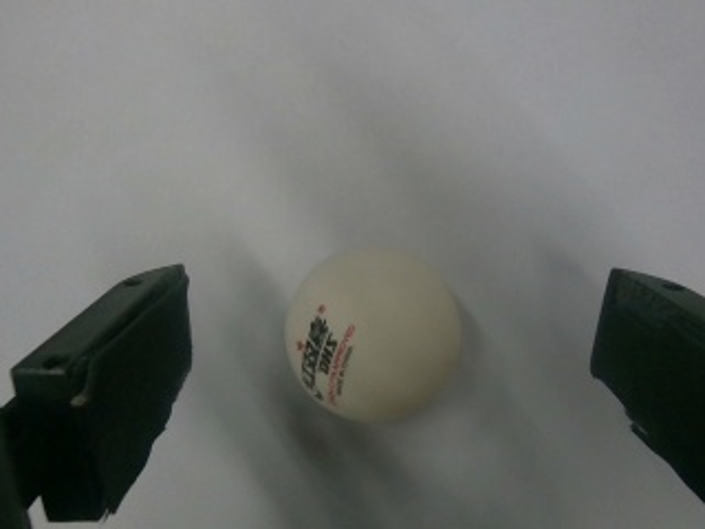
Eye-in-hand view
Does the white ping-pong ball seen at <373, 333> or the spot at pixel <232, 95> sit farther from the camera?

spot at pixel <232, 95>

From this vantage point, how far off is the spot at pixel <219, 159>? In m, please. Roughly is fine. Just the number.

0.14

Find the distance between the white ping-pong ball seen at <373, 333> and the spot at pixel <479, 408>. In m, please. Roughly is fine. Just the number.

0.05

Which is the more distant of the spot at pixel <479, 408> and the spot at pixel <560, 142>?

spot at pixel <560, 142>

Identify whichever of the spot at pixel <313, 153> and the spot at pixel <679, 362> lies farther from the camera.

spot at pixel <313, 153>

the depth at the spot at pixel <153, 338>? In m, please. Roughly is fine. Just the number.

0.08

